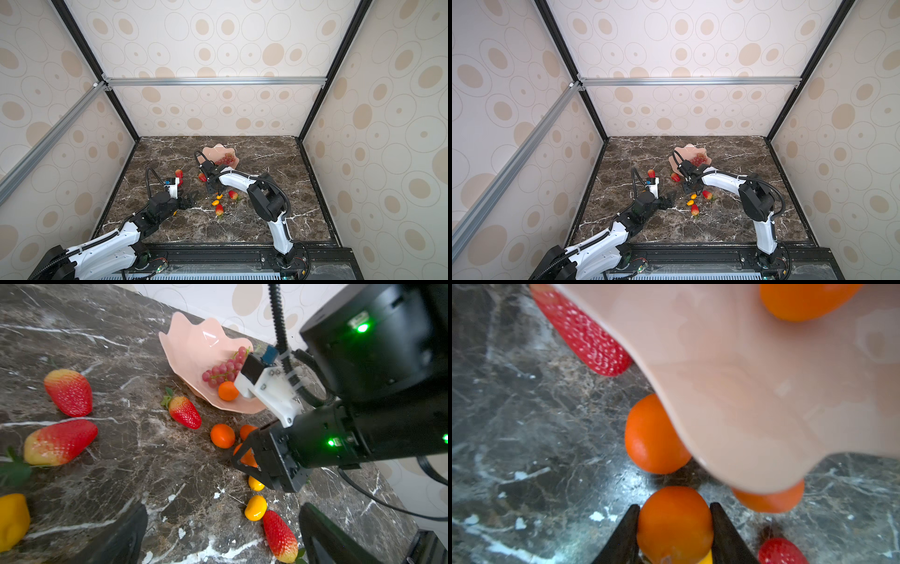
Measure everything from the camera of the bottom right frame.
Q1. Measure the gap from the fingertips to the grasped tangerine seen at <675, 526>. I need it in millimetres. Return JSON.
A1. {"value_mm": 23}

